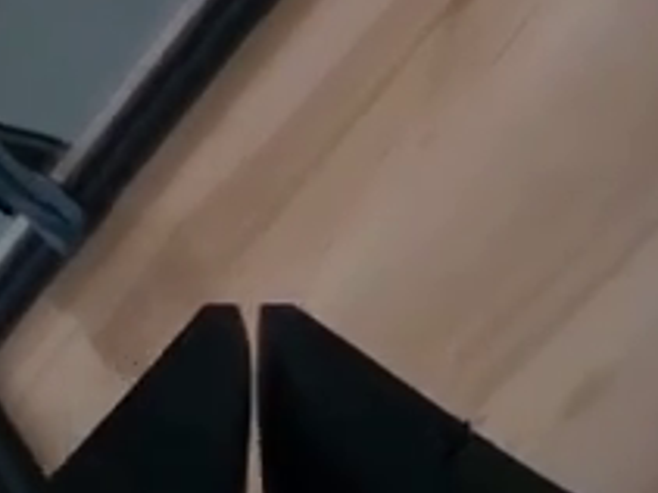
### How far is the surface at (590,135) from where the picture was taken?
Close to 38.4 centimetres.

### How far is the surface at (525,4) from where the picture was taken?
Close to 39.9 centimetres.

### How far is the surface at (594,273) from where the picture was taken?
Close to 37.9 centimetres.

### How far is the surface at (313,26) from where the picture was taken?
Close to 43.7 centimetres.

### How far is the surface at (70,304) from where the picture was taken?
Close to 47.9 centimetres.

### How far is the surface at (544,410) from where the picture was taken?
Close to 38.2 centimetres.

